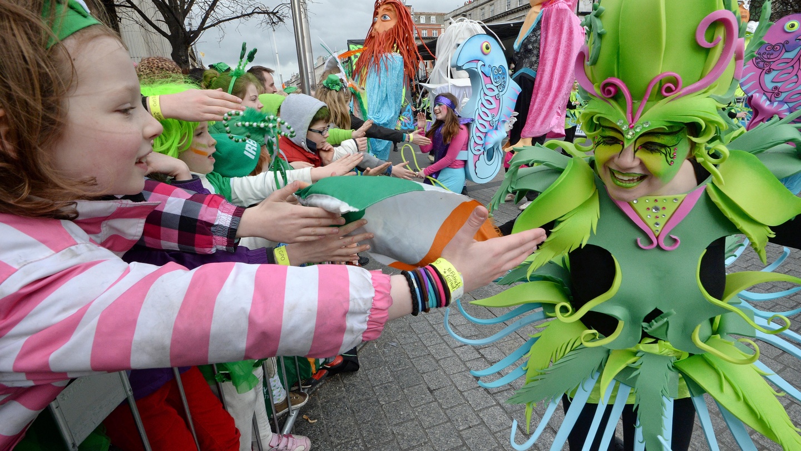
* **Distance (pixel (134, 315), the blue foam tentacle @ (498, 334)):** 774 mm
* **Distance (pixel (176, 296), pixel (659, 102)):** 834 mm
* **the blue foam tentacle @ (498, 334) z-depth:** 1139 mm
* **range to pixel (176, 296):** 635 mm
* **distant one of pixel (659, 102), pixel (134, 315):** pixel (659, 102)
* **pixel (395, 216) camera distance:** 856 mm
